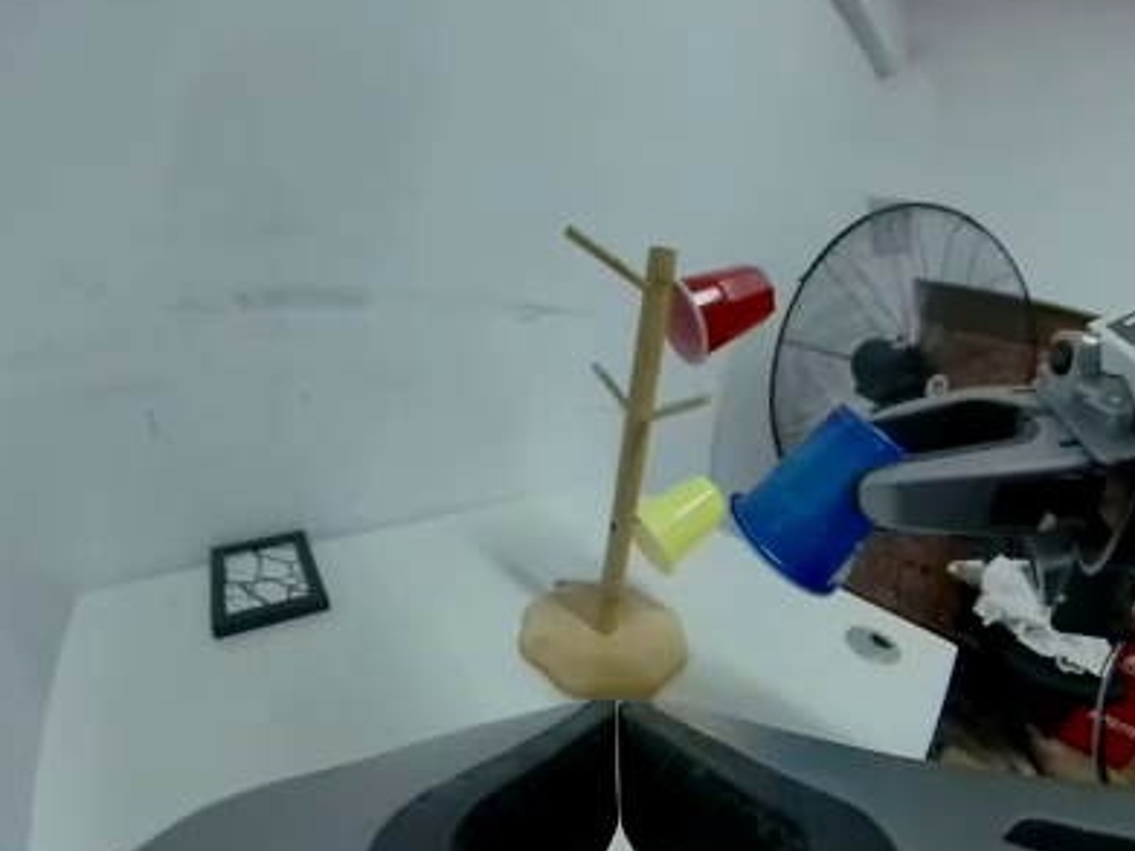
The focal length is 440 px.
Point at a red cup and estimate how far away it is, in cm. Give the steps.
Pixel: (715, 306)
Endpoints: (695, 274), (736, 338)
Size in the image = sqrt((736 - 695)**2 + (338 - 274)**2) = 76 px
Physical size ~ 5.6 cm
Distance from the camera = focal length * physical size / size in the image = 440 * 5.6 / 76 = 32.4 cm
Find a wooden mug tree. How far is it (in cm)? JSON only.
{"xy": [605, 637], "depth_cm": 40.0}
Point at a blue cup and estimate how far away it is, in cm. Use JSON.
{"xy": [805, 518], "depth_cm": 19.0}
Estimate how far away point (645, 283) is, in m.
0.294
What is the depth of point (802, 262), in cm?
103.1
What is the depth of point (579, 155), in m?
0.537
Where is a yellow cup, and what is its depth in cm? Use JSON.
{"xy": [674, 518], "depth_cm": 37.7}
